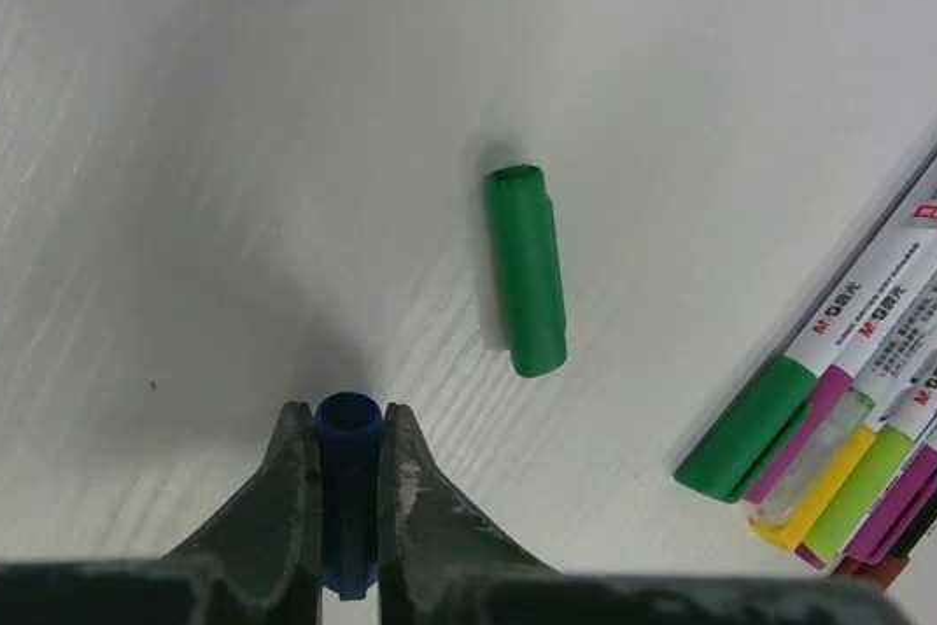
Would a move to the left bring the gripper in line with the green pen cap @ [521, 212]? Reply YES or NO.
NO
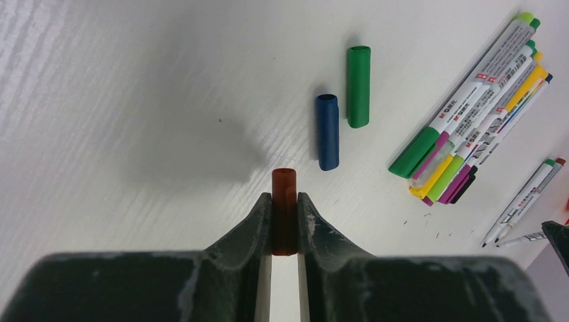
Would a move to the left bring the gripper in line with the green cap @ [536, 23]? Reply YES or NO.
NO
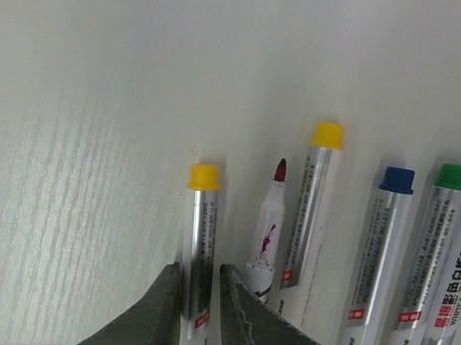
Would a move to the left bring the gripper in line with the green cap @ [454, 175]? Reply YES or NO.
NO
